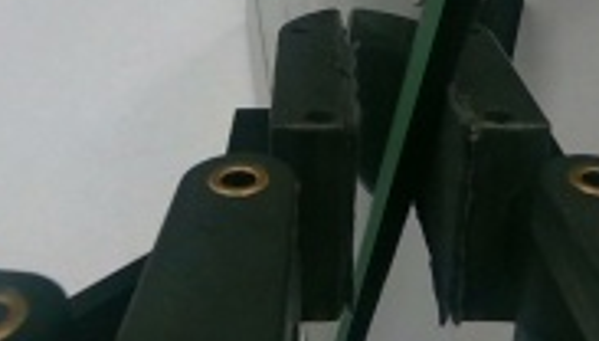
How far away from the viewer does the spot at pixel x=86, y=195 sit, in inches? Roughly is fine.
Around 9 inches.
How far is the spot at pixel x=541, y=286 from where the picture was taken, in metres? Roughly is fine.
Around 0.08 metres.
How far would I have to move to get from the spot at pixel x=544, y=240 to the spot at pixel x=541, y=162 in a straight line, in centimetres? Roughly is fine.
Around 1 centimetre.
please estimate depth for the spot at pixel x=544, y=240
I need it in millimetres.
Around 74 millimetres.
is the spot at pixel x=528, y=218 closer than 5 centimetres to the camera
No.
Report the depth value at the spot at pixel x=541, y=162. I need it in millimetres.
Around 78 millimetres.
